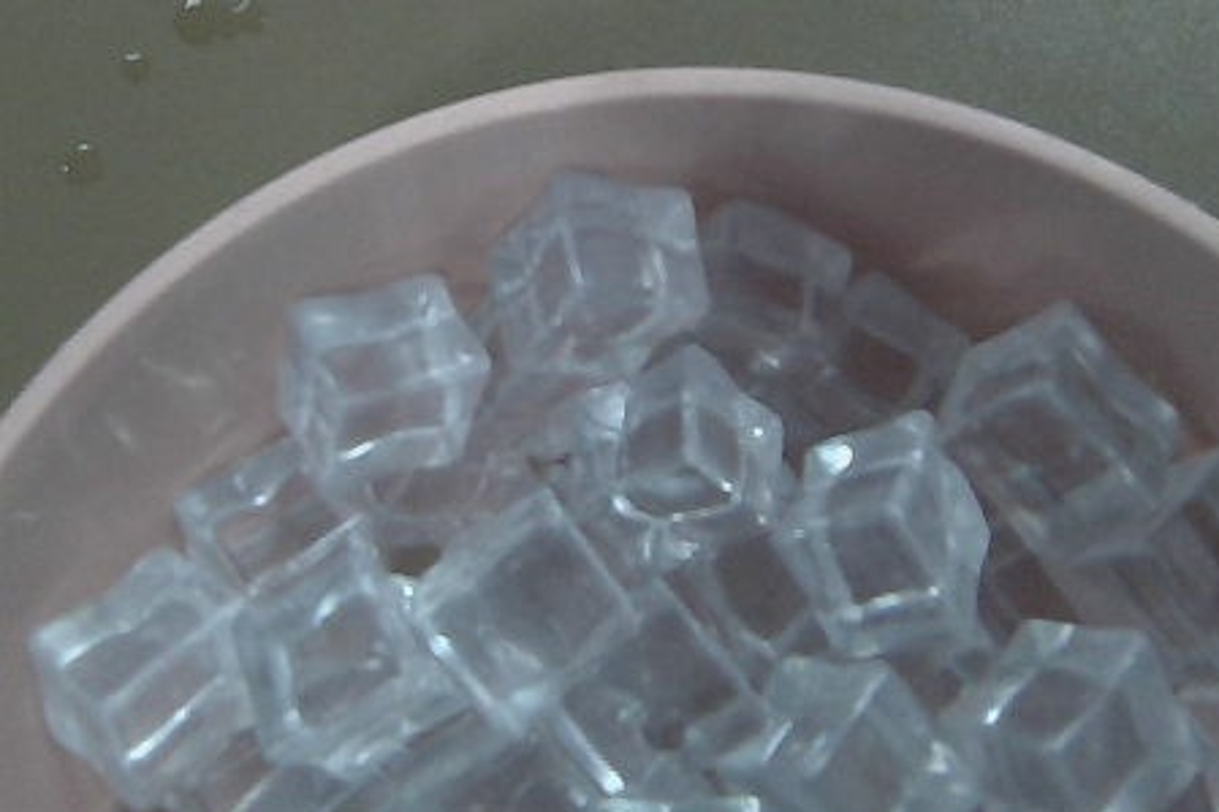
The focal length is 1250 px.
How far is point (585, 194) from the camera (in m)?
0.166
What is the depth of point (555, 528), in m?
0.174
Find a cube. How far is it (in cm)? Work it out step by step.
Pixel: (145, 699)
Opposite edges: (63, 743), (236, 603)
Apparent size = √((236 − 63)² + (743 − 603)²) = 223 px
Actual size ≈ 3.0 cm
Distance from the camera = focal length × actual size / apparent size = 1250 × 3.0 / 223 = 16.8 cm
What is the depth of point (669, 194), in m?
0.167
